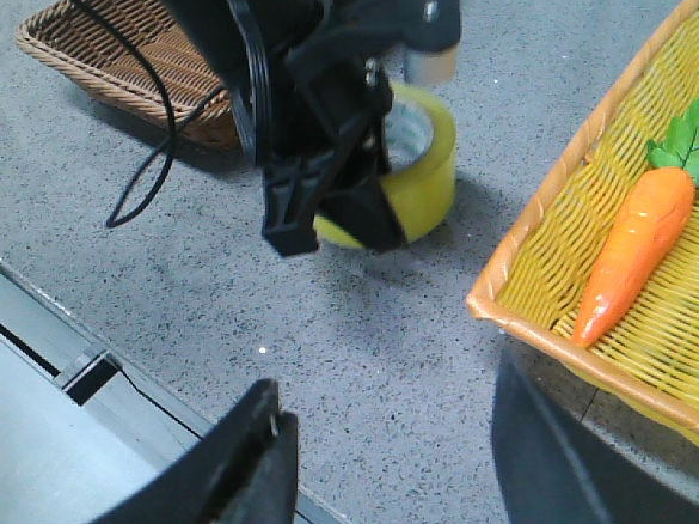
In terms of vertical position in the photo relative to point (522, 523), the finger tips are further up.
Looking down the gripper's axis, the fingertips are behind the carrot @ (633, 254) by 22.5 cm.
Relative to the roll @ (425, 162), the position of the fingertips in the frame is lower.
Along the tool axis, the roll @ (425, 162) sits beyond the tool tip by 24.8 cm.
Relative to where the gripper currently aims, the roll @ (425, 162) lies 2.3 cm right and 0.1 cm up.
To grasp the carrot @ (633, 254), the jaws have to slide right.
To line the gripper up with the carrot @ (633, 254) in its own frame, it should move 14.3 cm right and 4.8 cm down.
